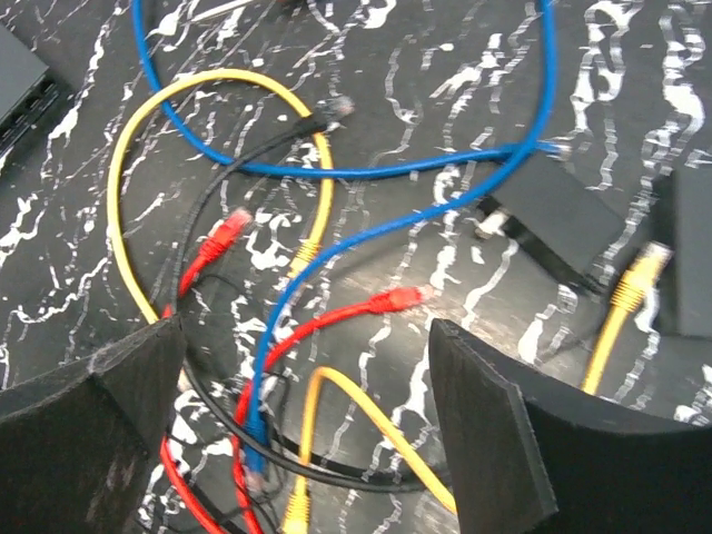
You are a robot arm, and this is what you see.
### Facing the lens head-on, would the yellow plug at (640,278) be off to your right or left?
left

### To wedge a folded napkin into the gap between the red plug at (404,297) and the yellow plug at (640,278), which side of the yellow plug at (640,278) should it go against, from the camera's view: right or left?
left

